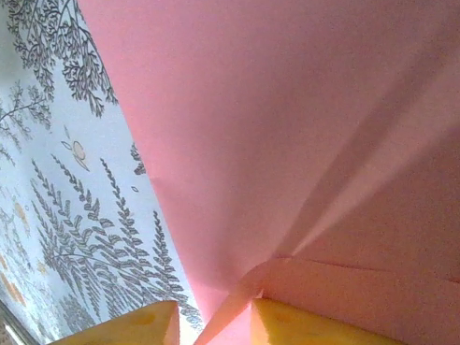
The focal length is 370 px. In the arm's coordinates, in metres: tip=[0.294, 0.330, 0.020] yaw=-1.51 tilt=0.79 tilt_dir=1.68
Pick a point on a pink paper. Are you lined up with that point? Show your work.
Pink paper: pixel (320, 96)
Where the gripper would land if it went straight down: (224, 310)
Gap right in the image ≈ 0.019 m
Gap up in the image ≈ 0.059 m
Image right, in the arm's axes = (cos(yaw), sin(yaw)) = (cos(-1.51), sin(-1.51)) = (0.061, -0.998)
Image up, in the arm's axes = (-sin(yaw), cos(yaw)) = (0.998, 0.061)
Move = gap right × image right + gap up × image up = 0.019 × (0.061, -0.998) + 0.059 × (0.998, 0.061) = (0.060, -0.015) m
New position = tip + move = (0.294, 0.330) + (0.060, -0.015) = (0.354, 0.315) m
Distance to move = √(0.060² + (-0.015)²) = 0.062 m
Lined up (within 0.02 m)? 0.062 ≥ 0.02, so no
